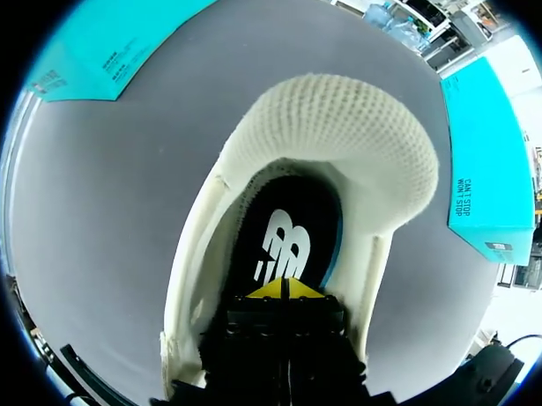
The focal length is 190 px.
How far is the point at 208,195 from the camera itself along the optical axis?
0.224 ft

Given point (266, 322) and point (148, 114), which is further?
point (148, 114)

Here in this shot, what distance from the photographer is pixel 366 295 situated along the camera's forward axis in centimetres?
7.2

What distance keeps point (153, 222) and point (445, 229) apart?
32.1 cm

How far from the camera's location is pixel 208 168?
0.435 ft

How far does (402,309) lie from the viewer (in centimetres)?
14.6

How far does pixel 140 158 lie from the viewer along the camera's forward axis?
0.126 meters

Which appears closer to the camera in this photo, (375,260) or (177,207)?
(375,260)

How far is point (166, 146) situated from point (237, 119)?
0.063 meters

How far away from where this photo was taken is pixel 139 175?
0.413 feet

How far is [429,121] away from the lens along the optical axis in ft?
0.546

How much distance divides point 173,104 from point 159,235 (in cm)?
11.3

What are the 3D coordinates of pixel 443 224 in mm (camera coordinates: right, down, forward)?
(220, 25, 159)

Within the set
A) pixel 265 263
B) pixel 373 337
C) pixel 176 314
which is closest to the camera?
pixel 176 314

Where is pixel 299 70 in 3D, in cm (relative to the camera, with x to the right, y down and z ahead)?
(2.4, -13.0, 14.6)

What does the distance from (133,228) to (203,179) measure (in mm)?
75

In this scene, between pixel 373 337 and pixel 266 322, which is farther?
pixel 373 337

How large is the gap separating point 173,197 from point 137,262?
0.066 m

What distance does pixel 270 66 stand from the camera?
0.471 feet

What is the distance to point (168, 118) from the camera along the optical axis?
0.131 meters

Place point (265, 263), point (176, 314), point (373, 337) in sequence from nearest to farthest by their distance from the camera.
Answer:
point (176, 314), point (265, 263), point (373, 337)

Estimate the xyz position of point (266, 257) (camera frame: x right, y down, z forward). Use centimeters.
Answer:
(-0.3, 3.6, 11.9)

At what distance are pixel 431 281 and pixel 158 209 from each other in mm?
306
